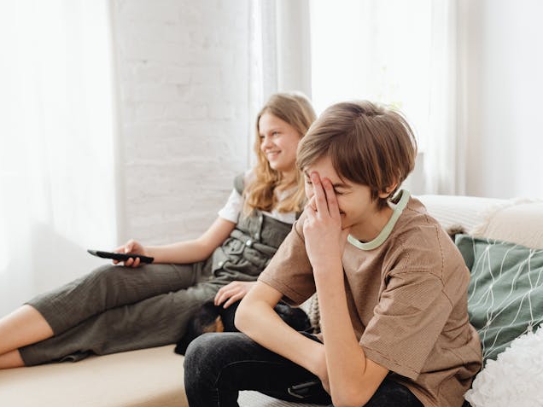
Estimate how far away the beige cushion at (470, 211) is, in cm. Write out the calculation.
Endpoints: (415, 196), (513, 203)
True size ≈ 29.1 cm
Size in pixels = sqrt((513 - 415)^2 + (203 - 196)^2) = 98 px
Focal length ≈ 590 px
Distance from the camera = focal length * true size / size in pixels = 590 * 29.1 / 98 = 175.2 cm
